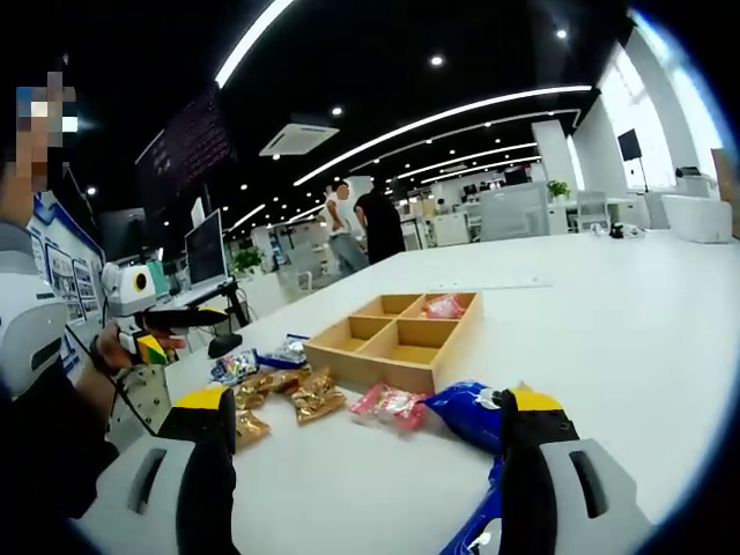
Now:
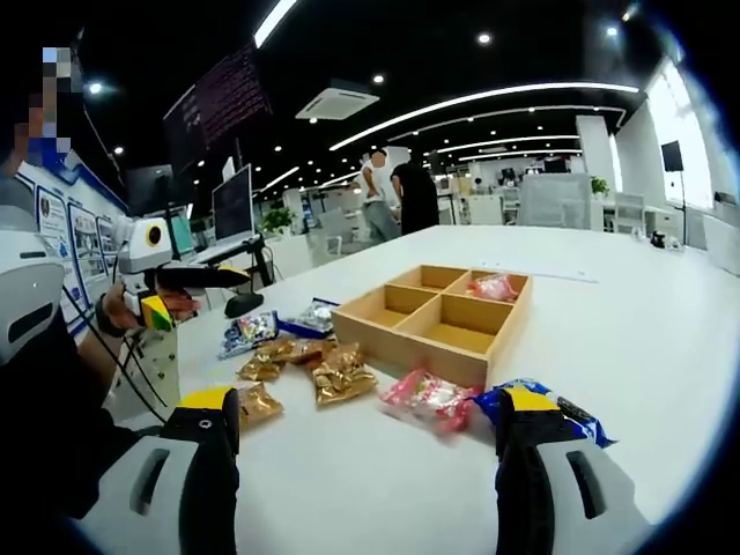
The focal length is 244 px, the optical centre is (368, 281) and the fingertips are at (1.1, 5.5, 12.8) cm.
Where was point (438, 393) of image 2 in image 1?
[395, 401]
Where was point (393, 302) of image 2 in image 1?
[357, 331]
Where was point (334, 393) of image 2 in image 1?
[311, 412]
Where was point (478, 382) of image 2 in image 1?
[427, 388]
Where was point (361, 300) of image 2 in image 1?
[328, 331]
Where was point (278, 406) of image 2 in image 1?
[265, 427]
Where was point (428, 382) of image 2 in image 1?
[386, 392]
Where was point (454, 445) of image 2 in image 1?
[415, 442]
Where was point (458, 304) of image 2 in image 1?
[411, 326]
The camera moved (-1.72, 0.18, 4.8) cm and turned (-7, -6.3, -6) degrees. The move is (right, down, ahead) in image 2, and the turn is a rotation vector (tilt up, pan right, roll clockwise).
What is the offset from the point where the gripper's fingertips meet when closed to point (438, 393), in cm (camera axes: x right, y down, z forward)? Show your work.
Match in image 1: (395, 401)
Lens distortion: too large to triangulate
Depth ≈ 17.4 cm
Right of the camera ≈ 5.6 cm
Down from the camera ≈ 8.9 cm
Offset = (right, down, depth) − fingertips = (5.6, 8.9, 17.4) − (1.1, 5.5, 12.8) = (4.5, 3.4, 4.6) cm
Would closing now pinch that exact spot? no
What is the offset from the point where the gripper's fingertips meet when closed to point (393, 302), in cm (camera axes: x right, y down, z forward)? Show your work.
Match in image 1: (357, 331)
Lens distortion: small
Corrected for the turn = (357, 331) rotated by (7, 6.3, 6) degrees = (380, 301)
Parallax in x = 380 − 393 = -13 px
Pixels from centre = 380 − 368 = 12 px
Depth = (focal length × move right − pixels from centre × move ahead) ÷ parallax = (244 × (-1.72) − 12 × 4.8) ÷ (-13) = (-419.68 − 57.6) ÷ (-13) = -477.28 ÷ (-13) = 36.7 cm
Right of the camera = (x − centre x) × depth ÷ focal length = (393 − 368) × 36.7 ÷ 244 = 3.8 cm
Down from the camera = (y − centre y) × depth ÷ focal length = (302 − 281) × 36.7 ÷ 244 = 3.2 cm
Offset = (right, down, depth) − fingertips = (3.8, 3.2, 36.7) − (1.1, 5.5, 12.8) = (2.7, -2.3, 23.9) cm
Would closing now pinch that exact spot? no
